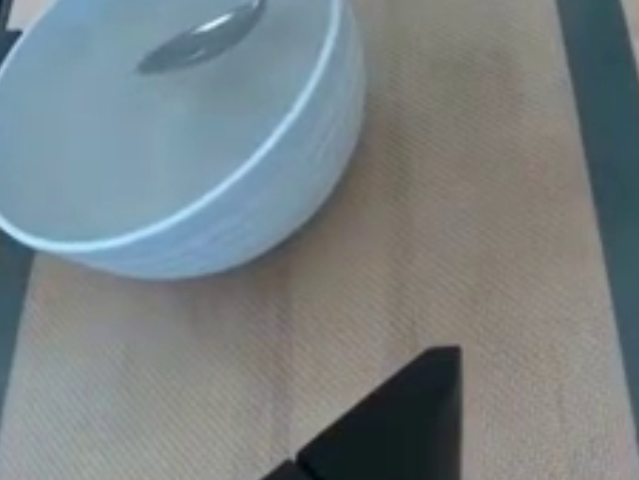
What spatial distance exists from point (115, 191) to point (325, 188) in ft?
0.354

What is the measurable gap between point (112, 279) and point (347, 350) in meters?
0.123

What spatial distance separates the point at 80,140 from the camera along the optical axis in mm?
397

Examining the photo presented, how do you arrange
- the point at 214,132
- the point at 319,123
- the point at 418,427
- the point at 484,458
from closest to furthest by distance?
the point at 418,427
the point at 484,458
the point at 319,123
the point at 214,132

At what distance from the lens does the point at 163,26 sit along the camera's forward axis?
1.318ft

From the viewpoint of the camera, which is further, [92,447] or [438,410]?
[92,447]

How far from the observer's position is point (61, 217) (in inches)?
14.46

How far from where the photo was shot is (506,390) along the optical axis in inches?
11.51

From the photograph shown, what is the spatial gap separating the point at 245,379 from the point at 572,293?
0.124 m

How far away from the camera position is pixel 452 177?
344 mm

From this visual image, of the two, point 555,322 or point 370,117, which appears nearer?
point 555,322

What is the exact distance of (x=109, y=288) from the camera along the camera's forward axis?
1.317 ft

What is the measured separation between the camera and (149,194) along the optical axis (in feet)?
1.324

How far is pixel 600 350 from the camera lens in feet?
0.929

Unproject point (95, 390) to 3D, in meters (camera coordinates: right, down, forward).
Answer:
(-0.084, 0.058, 0.377)

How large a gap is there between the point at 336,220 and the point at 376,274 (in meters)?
0.032

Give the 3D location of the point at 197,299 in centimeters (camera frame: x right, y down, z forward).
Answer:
(-4.6, 2.3, 37.5)
